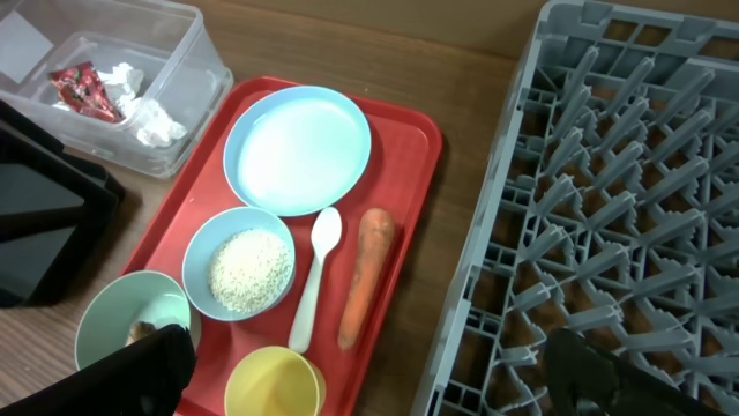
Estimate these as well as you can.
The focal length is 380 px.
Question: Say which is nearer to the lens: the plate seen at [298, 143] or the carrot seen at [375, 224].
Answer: carrot

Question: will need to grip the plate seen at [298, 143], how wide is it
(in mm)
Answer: 185

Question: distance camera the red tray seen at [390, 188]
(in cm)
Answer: 44.4

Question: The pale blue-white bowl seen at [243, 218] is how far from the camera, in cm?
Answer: 41.2

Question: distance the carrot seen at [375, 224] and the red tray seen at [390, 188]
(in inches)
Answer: 2.7

